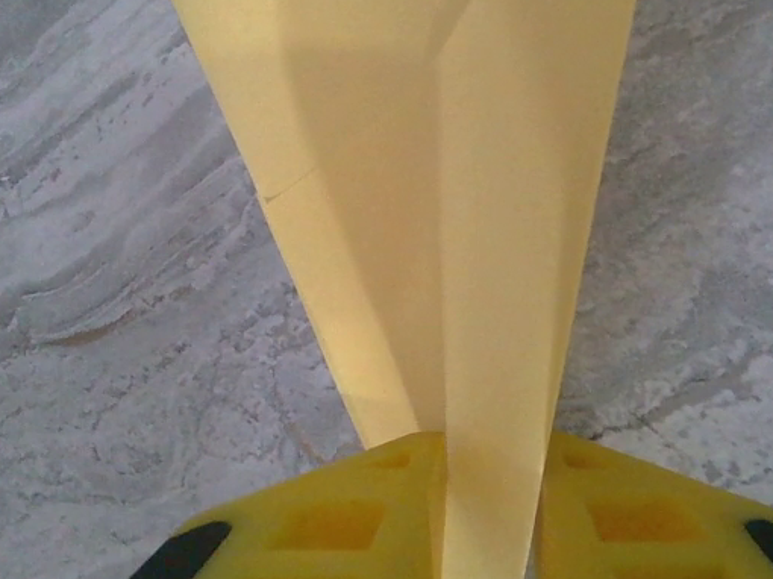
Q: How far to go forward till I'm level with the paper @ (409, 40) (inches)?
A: 1.2
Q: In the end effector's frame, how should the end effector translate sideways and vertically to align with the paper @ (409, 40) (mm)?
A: left 12, up 60
